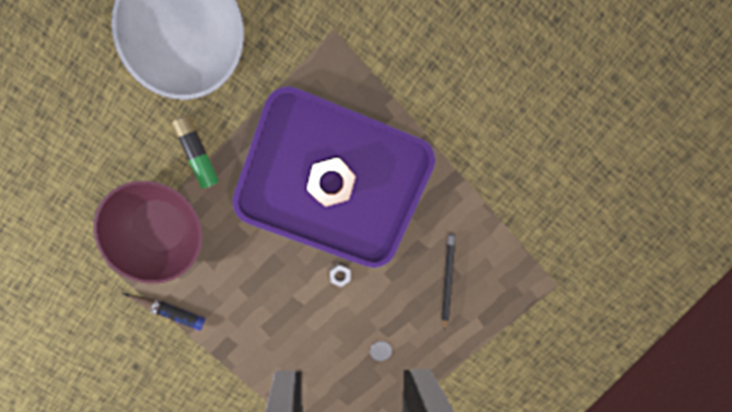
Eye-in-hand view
Along the camera's viewing axis, the coin @ (x=380, y=350) is 467 millimeters out.
Looking through the camera, the nut @ (x=339, y=280) is about 440 millimeters away.
Measured from the camera, the tray @ (x=346, y=138) is 415 millimeters away.
The range from the camera to the bowl @ (x=148, y=231) is 404 millimeters.
From the viewpoint of this photo, the marker @ (x=170, y=311) is 414 millimeters away.
